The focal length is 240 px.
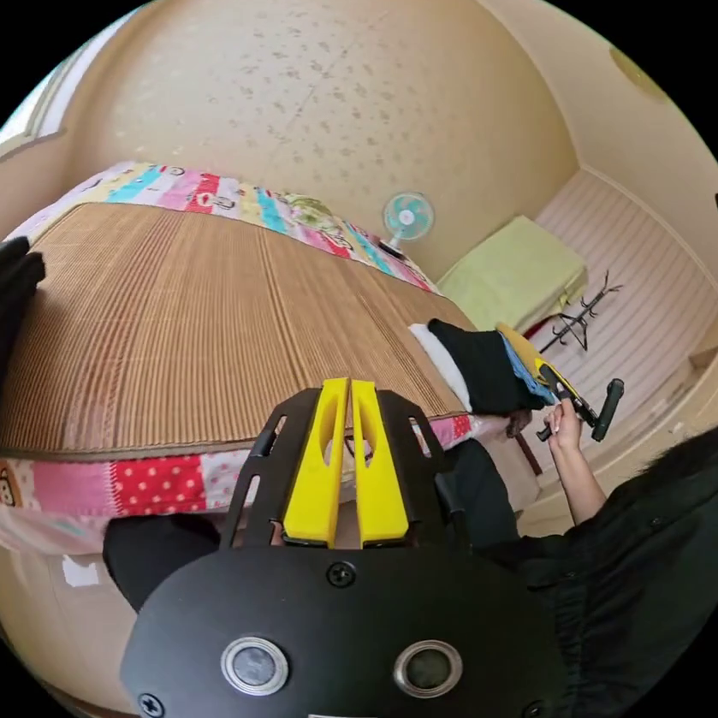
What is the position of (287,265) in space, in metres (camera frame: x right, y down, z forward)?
(-0.185, -0.249, 0.605)

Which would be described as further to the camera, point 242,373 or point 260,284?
point 260,284

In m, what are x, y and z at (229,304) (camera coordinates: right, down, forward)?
(-0.229, -0.102, 0.394)

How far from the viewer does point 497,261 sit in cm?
185.5

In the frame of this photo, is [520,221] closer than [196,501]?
No

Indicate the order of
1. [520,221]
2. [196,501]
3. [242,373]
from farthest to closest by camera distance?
[520,221] → [242,373] → [196,501]

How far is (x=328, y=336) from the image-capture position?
48.7 cm

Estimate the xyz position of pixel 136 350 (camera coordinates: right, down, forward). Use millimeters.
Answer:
(-294, -21, 240)

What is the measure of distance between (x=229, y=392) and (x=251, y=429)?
0.06 meters

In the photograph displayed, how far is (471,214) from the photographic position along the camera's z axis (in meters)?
1.70

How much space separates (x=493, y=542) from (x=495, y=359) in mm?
554

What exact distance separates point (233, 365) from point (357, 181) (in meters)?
1.47

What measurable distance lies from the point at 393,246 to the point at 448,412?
1.29 m

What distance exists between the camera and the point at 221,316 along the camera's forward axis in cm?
36.4

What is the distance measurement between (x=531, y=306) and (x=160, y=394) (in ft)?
7.13

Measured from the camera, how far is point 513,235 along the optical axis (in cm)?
178.1

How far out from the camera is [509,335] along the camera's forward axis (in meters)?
0.78

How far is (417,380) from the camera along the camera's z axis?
1.817 ft

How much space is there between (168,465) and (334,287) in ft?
1.91

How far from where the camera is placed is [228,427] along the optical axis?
0.835ft

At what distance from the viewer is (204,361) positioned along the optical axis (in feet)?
0.97

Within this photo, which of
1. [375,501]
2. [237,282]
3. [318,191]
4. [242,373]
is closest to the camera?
[375,501]

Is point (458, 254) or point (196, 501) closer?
point (196, 501)
